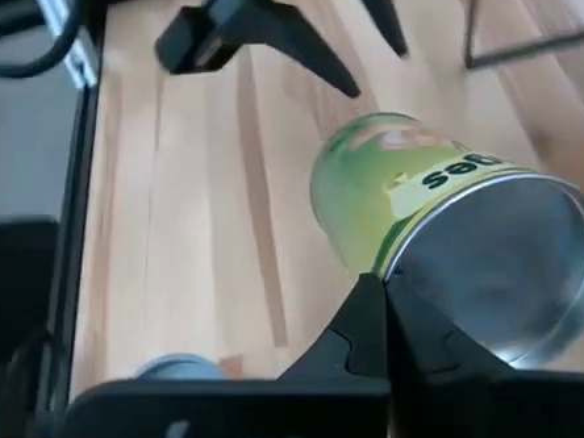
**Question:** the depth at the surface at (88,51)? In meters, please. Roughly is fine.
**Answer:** 0.41 meters

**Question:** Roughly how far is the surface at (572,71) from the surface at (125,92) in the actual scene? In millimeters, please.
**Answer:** 360 millimeters

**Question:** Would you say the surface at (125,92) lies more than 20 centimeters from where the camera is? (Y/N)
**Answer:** Y

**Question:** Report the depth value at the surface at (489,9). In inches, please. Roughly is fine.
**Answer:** 13 inches

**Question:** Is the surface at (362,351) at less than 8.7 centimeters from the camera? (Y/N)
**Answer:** Y

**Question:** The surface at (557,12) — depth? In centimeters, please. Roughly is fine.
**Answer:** 31 centimeters

